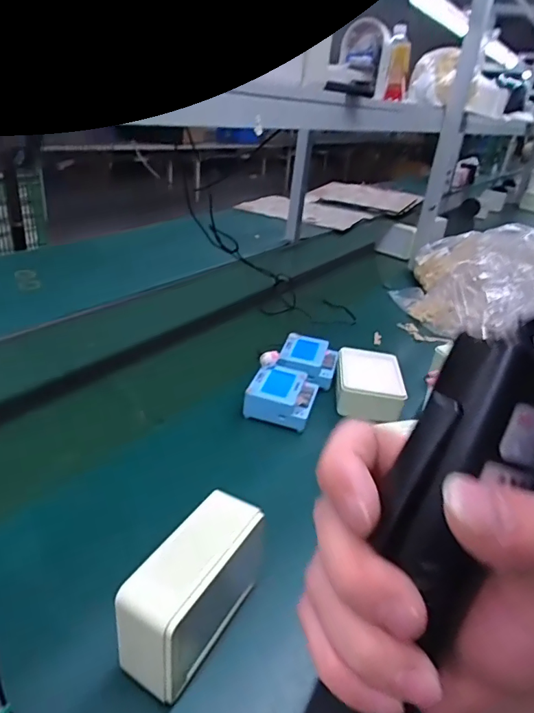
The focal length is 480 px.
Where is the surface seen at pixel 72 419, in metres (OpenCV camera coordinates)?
(-0.292, 0.094, 0.720)

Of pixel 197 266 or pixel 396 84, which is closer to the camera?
pixel 197 266

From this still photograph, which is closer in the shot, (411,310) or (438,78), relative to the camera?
(411,310)

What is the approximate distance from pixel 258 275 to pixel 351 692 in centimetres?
92.8

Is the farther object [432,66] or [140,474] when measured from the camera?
[432,66]

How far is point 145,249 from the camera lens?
3.838 ft

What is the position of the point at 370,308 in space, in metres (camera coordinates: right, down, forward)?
(0.255, -0.118, 1.174)

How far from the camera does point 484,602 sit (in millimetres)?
157

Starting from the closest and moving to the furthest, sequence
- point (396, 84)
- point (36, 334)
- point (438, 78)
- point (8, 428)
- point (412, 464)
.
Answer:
point (412, 464)
point (8, 428)
point (36, 334)
point (396, 84)
point (438, 78)

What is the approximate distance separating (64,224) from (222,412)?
5.777ft

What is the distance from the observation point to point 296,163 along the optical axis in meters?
1.55

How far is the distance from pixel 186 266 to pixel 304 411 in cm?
58.5

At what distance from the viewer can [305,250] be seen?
178.2 centimetres

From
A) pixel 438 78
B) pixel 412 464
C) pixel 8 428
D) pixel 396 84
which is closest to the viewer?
pixel 412 464

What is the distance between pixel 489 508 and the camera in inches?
5.14

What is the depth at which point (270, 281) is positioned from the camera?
1.05m

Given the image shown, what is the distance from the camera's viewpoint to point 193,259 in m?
1.15

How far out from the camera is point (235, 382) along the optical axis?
2.458 ft

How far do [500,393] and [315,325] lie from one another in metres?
0.90

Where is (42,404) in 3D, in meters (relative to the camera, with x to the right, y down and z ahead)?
(-0.333, 0.071, 0.712)

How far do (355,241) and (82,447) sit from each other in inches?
57.29

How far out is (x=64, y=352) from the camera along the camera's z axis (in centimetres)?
80.6

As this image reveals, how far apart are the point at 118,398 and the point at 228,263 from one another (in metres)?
0.48
